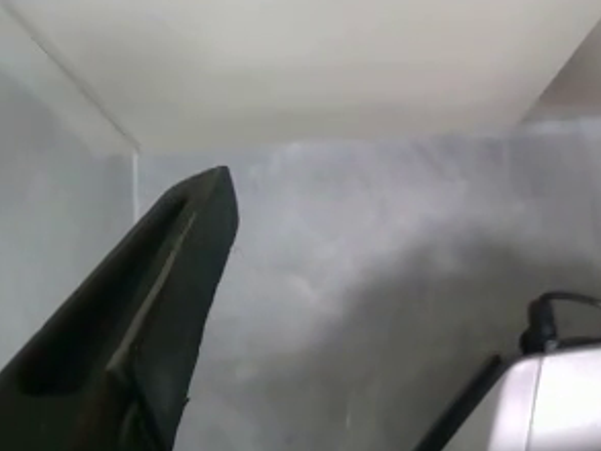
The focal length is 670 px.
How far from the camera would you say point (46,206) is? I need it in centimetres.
Roughly 57.2 cm

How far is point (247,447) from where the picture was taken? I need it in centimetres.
Roughly 78.0 cm

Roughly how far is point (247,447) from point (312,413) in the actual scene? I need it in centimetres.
Roughly 8.0 cm

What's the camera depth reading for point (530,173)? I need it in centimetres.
Roughly 81.1 cm

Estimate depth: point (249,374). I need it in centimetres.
Roughly 79.0 cm

